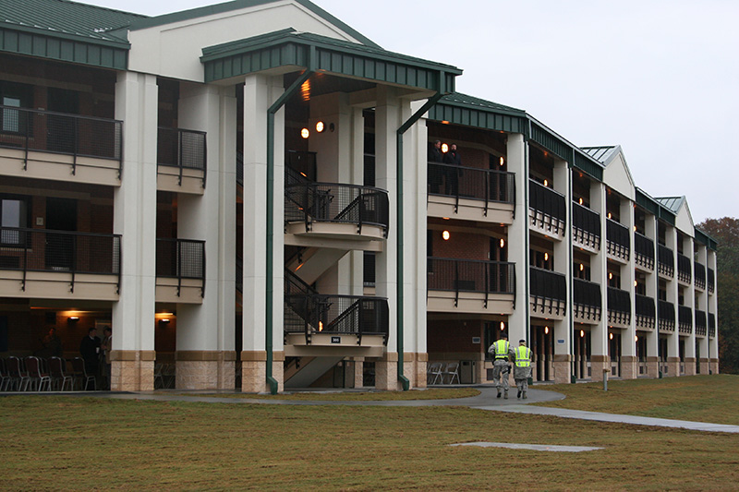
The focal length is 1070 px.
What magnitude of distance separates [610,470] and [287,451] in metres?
4.82

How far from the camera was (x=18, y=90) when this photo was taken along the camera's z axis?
29.0 metres

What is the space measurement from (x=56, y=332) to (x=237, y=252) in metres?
5.98

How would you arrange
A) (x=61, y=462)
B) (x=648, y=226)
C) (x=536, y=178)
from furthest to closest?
(x=648, y=226) → (x=536, y=178) → (x=61, y=462)

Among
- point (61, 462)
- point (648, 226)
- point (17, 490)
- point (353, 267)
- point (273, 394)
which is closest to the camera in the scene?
point (17, 490)

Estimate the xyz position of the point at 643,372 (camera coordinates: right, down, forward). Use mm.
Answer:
(17094, 7898, 66625)

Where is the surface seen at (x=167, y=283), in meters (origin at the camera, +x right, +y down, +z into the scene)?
(-5.50, 1.03, 29.09)

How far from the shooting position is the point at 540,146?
40.7 meters

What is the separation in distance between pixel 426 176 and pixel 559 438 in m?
16.6

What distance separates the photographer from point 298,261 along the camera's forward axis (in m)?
31.4

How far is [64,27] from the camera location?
91.4 ft

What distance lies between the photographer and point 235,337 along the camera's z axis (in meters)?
30.5

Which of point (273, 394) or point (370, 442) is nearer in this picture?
point (370, 442)

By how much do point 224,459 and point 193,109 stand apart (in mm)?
17376

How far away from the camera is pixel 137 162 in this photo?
28312mm

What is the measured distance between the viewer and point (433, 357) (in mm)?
41469

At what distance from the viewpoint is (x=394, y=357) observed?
31.2 metres

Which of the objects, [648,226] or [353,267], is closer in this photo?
[353,267]

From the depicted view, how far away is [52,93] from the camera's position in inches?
1164

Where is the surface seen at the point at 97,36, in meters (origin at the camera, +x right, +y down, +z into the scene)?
(-7.03, -5.42, 27.58)

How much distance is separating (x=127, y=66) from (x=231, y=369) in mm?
8755

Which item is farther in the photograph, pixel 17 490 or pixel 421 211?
pixel 421 211

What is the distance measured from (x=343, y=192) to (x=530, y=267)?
1239 centimetres
